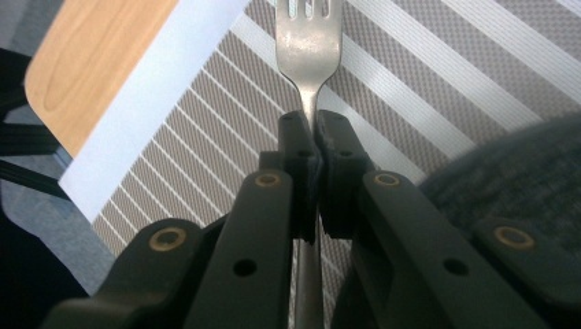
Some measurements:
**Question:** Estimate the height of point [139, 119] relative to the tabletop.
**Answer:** ~0.0 centimetres.

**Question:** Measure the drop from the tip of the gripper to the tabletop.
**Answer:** ~3.7 centimetres.

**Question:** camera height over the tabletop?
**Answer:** ~14.1 centimetres.

